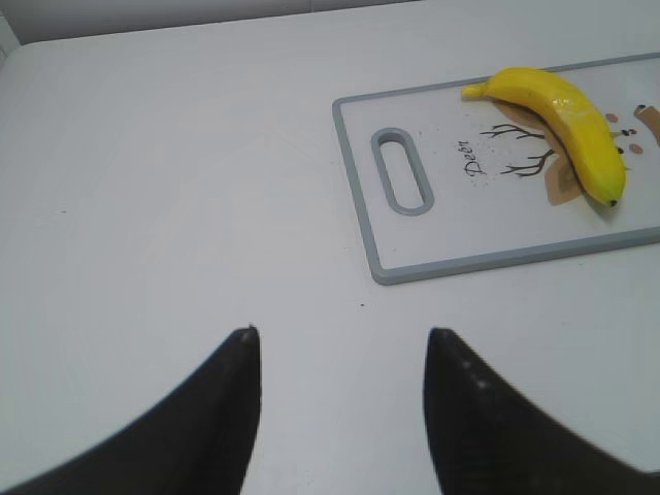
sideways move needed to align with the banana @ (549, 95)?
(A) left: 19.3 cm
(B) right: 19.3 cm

B

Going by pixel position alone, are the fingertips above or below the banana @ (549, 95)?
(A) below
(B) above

A

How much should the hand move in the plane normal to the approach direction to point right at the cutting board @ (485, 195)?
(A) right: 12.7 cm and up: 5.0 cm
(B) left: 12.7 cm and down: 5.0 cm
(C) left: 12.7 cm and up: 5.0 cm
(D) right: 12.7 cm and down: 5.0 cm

D

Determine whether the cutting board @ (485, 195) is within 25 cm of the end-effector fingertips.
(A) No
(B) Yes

A

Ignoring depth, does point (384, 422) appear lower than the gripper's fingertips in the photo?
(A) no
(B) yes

B

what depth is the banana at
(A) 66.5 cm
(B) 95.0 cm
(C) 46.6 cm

C

